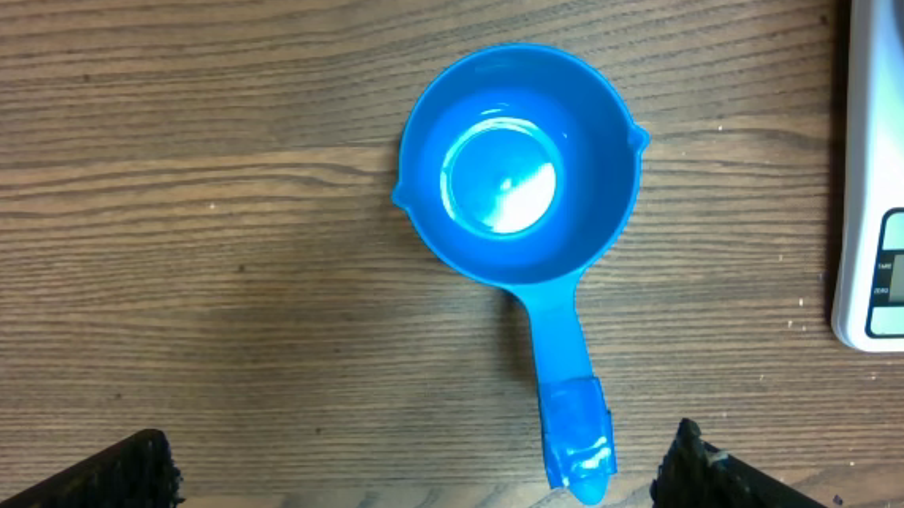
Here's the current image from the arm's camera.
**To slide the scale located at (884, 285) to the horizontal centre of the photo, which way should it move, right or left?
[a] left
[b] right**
[a] left

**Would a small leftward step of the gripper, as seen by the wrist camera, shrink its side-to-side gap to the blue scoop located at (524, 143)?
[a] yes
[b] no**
[b] no

